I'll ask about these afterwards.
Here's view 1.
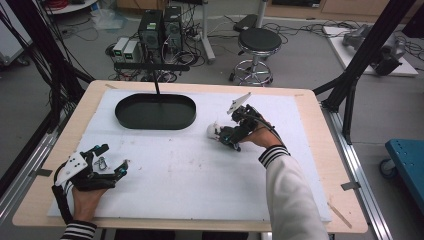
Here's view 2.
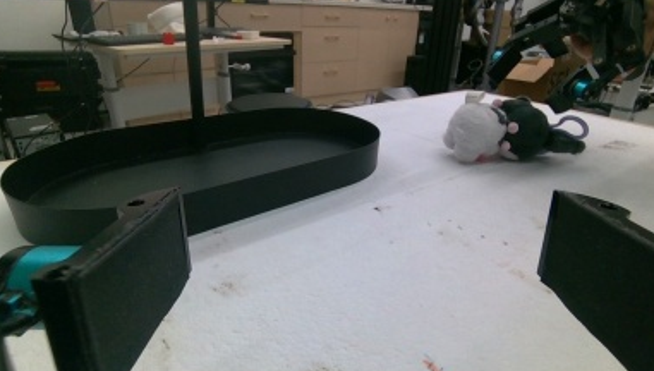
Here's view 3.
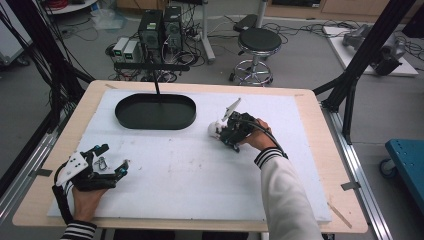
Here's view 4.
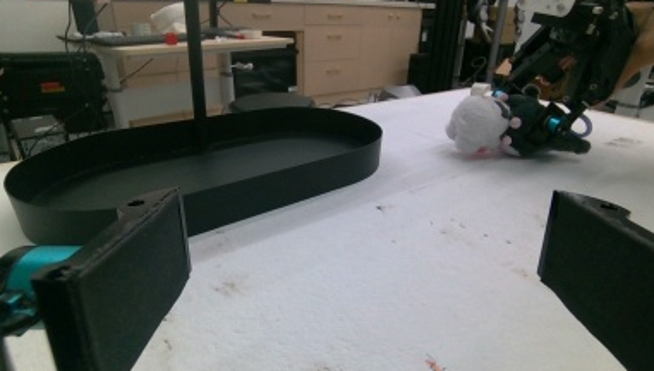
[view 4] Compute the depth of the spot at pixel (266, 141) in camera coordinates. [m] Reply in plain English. Depth: 0.40 m.
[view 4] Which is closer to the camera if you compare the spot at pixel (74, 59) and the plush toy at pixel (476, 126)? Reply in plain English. It's the plush toy at pixel (476, 126).
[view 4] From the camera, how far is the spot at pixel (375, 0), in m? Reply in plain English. 3.11 m.
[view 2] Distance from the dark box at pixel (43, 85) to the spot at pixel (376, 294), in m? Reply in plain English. Somewhere around 2.73 m.
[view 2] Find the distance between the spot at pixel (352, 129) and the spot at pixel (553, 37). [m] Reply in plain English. Straight line: 0.22 m.
